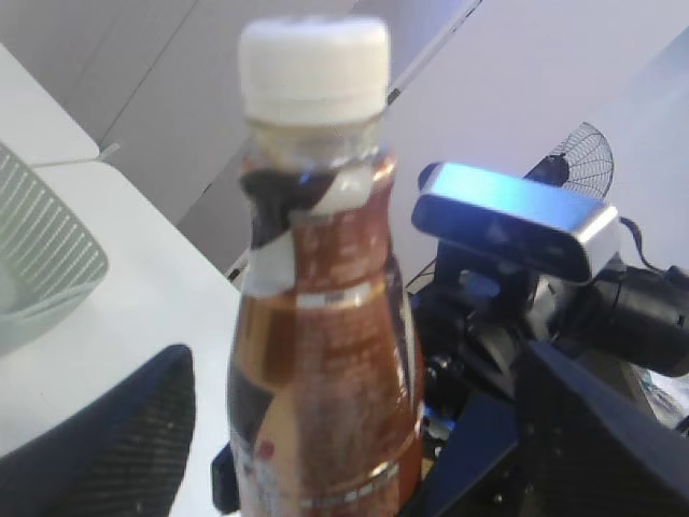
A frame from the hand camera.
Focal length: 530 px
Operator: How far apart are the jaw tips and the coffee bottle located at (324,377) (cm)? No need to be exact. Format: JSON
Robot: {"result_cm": 1}
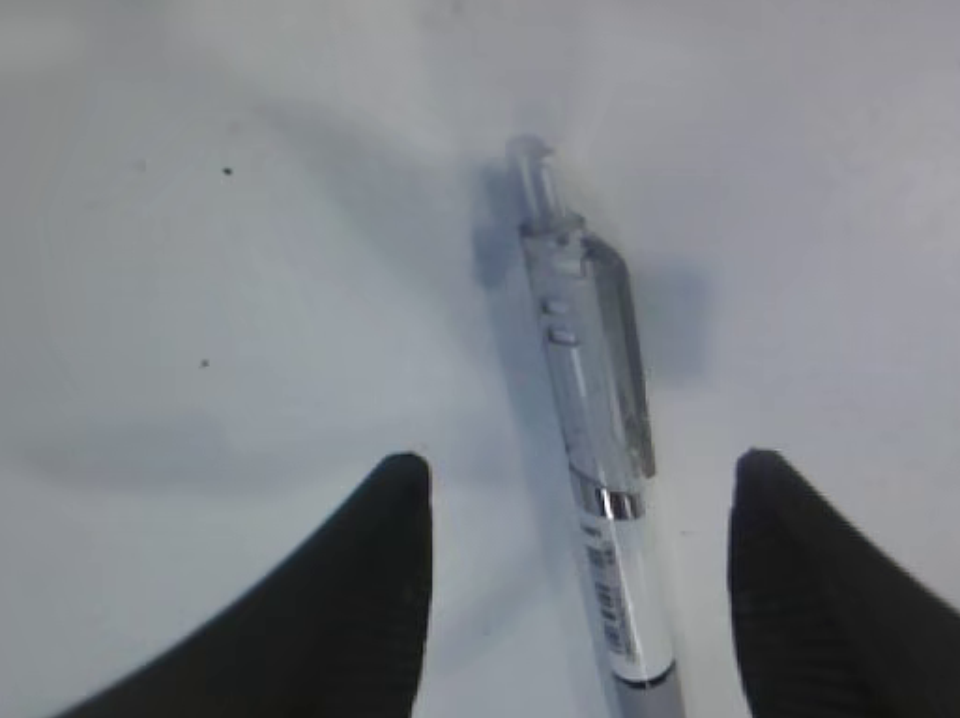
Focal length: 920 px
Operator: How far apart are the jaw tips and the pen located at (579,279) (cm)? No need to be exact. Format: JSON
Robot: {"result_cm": 4}
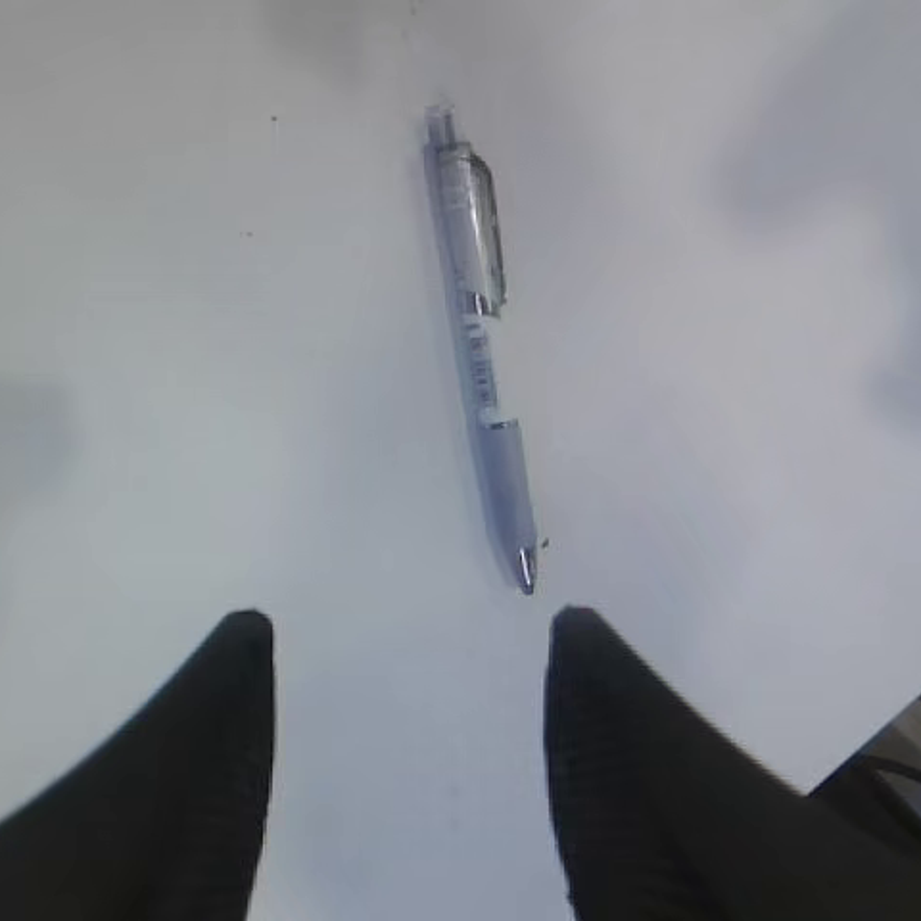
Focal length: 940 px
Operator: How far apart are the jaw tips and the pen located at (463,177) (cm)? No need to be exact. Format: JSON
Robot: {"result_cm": 19}
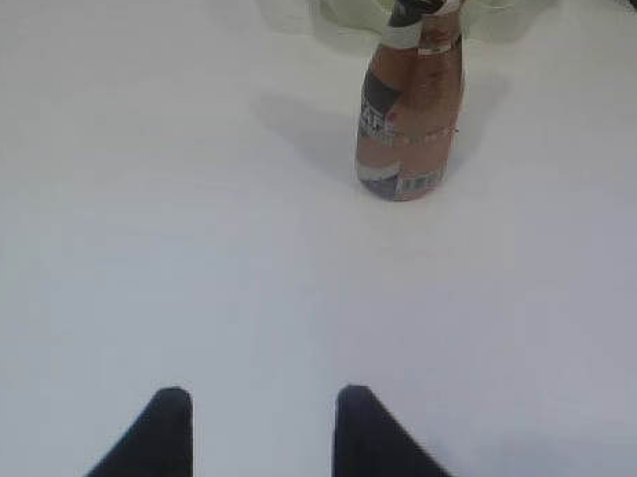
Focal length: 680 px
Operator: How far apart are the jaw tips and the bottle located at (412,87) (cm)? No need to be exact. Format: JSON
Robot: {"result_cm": 29}
